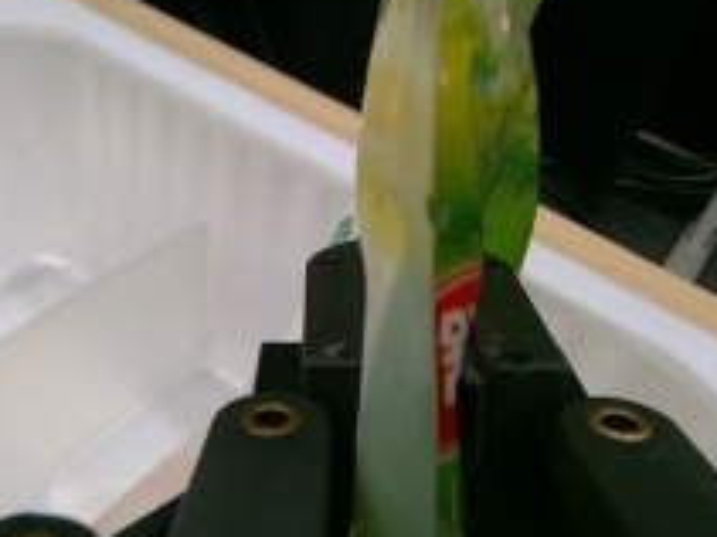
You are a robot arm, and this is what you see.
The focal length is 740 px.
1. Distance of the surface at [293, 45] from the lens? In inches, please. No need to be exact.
57 in
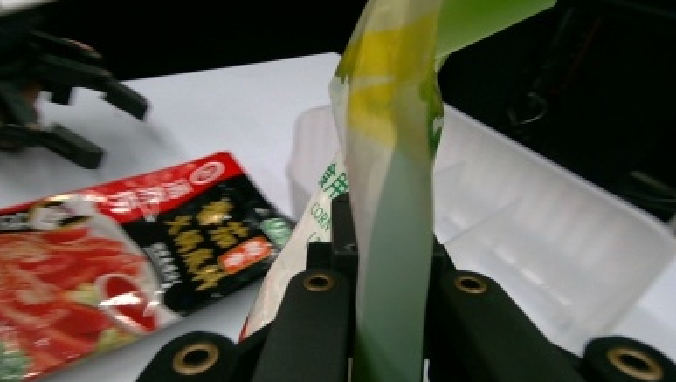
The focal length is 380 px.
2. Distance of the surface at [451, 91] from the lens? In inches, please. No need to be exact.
59 in
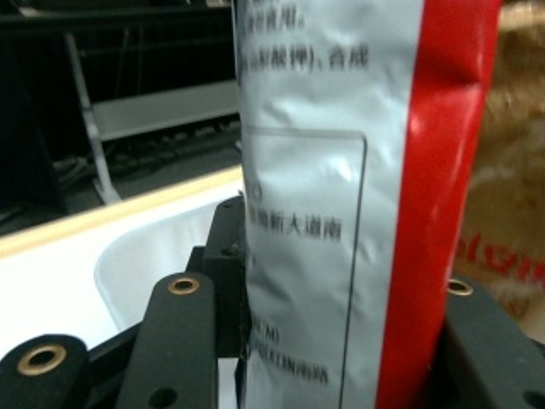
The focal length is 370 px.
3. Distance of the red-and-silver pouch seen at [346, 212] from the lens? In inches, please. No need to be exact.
2 in
